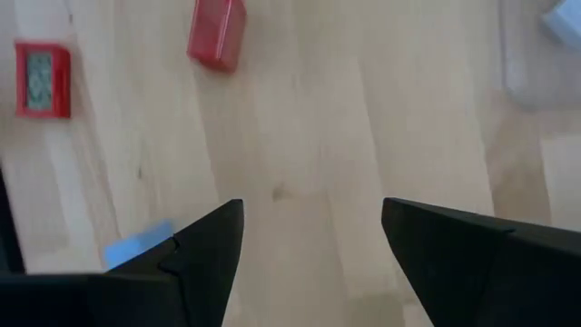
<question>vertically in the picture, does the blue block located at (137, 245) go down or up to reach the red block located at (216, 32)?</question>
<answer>up</answer>
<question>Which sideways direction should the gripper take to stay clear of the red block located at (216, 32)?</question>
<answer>right</answer>
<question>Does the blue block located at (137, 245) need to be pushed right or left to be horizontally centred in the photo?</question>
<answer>right</answer>
